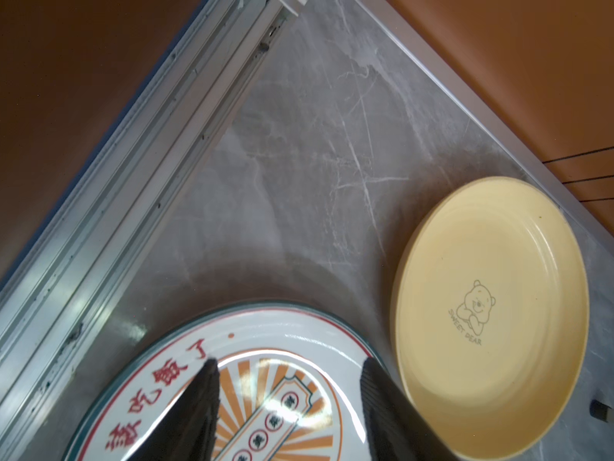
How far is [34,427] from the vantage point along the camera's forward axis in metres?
0.131

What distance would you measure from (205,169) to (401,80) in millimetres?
168

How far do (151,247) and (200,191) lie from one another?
0.043 meters

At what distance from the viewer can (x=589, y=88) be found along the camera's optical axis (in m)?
0.222

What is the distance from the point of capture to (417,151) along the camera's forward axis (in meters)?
0.216

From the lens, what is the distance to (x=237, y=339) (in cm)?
15.2

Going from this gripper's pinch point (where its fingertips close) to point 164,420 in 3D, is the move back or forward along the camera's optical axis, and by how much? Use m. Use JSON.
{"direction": "back", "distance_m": 0.030}

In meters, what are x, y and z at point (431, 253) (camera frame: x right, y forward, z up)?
(0.098, 0.212, -0.017)

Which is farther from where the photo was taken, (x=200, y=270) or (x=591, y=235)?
(x=591, y=235)

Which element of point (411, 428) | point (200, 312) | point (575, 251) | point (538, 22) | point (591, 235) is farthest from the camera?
point (591, 235)

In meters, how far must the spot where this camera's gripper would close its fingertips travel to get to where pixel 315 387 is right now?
0.096

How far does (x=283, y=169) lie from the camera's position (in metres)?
0.178

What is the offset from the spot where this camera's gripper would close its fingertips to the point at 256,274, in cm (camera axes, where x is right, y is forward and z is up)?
(-2.8, 7.7, 2.2)

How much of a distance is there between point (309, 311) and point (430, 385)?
5.06 inches

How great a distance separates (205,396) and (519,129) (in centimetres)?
35.2

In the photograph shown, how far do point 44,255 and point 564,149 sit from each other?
1.440ft

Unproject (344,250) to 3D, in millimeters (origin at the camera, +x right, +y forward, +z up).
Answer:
(26, 193, -14)

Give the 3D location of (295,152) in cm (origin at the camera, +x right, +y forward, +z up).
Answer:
(-0.9, 18.1, 5.2)

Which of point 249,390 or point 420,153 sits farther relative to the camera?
point 420,153

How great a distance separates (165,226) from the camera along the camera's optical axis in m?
0.153

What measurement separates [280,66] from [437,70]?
0.153m

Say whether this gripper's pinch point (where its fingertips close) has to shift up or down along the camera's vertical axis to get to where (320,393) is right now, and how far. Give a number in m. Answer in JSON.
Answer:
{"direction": "down", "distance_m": 0.054}

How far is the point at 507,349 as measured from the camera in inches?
9.53

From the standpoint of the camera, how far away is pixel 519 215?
0.227 meters

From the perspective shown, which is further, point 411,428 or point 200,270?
point 200,270

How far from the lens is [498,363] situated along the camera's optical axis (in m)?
0.239

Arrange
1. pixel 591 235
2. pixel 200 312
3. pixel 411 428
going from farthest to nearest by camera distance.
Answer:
pixel 591 235
pixel 200 312
pixel 411 428
